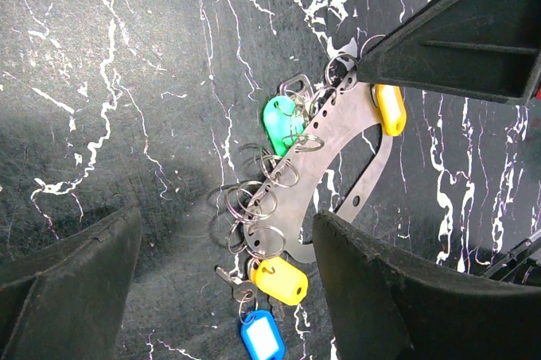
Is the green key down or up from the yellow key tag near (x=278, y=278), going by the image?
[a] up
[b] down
a
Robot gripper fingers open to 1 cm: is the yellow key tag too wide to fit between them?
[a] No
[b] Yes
b
